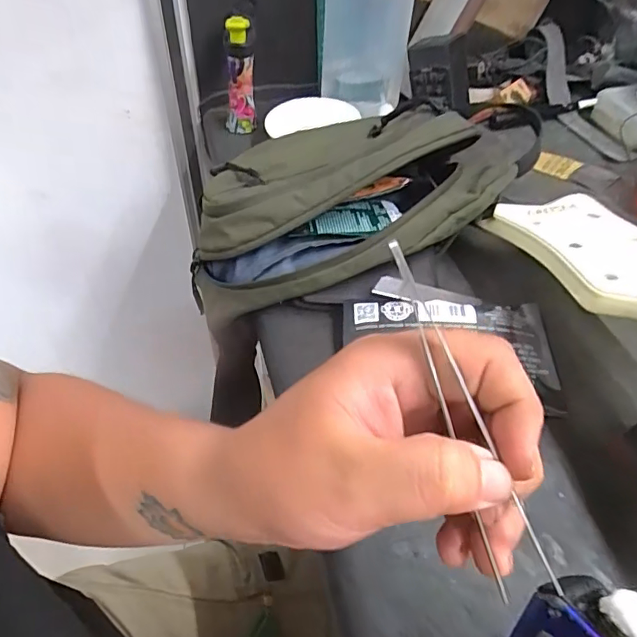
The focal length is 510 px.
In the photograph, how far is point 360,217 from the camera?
0.448 metres

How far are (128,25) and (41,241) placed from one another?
336mm

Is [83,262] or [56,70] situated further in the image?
[83,262]

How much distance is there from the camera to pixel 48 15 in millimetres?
498

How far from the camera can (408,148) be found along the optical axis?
0.416 m

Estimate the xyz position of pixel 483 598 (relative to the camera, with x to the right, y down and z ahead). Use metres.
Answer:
(0.088, 0.154, 0.287)

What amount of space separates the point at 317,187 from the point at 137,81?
346 mm

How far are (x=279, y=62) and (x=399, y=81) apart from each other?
0.625 ft

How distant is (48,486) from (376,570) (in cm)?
19.5

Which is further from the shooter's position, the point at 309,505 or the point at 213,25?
the point at 213,25

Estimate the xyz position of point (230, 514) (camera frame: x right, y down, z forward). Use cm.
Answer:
(-3.9, 8.6, 21.4)

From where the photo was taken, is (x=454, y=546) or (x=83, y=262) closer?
(x=454, y=546)

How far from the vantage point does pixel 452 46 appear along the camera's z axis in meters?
0.559

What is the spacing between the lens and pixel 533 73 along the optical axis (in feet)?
2.100

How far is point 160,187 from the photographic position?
714 millimetres

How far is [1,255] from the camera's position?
722 mm

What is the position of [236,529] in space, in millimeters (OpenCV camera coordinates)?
(-36, 92, 213)

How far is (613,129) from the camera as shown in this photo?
601 mm

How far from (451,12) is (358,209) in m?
0.295

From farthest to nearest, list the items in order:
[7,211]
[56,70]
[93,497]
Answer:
1. [7,211]
2. [56,70]
3. [93,497]

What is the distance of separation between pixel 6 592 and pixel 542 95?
713 millimetres

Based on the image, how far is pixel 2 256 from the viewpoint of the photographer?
723mm

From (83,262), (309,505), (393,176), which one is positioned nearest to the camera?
(309,505)
